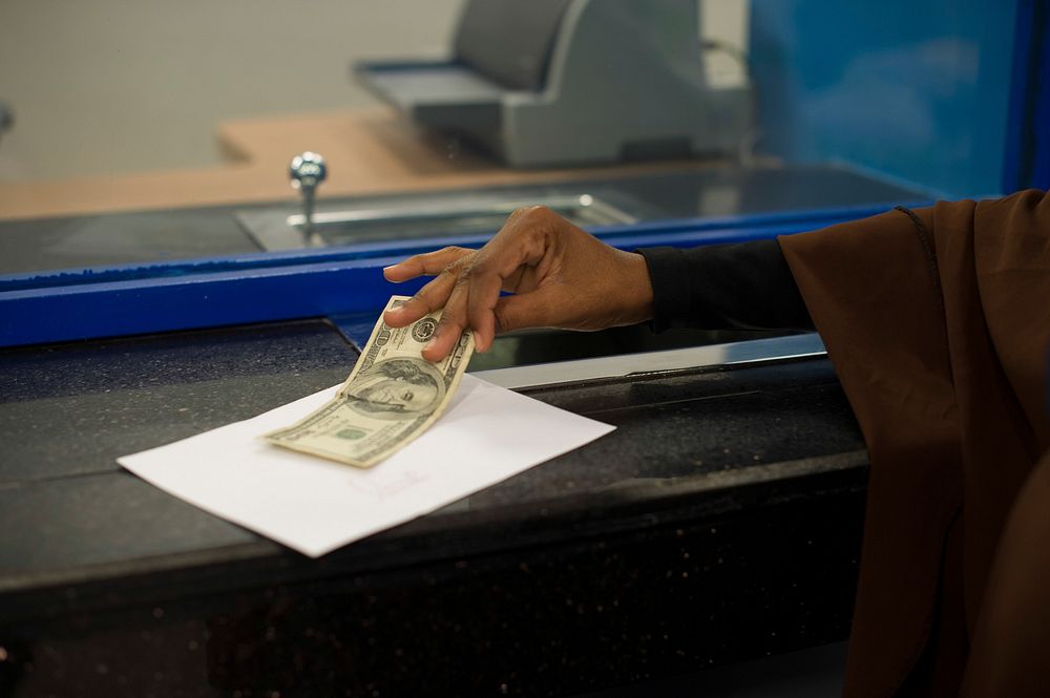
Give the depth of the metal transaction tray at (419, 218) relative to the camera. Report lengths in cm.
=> 136.0
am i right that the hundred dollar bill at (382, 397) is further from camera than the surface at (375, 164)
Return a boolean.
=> false
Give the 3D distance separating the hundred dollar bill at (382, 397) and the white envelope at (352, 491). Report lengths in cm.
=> 11.0
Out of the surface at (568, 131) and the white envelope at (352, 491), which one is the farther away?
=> surface at (568, 131)
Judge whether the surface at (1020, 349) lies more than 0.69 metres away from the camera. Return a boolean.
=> true
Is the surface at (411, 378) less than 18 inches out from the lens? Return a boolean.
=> false
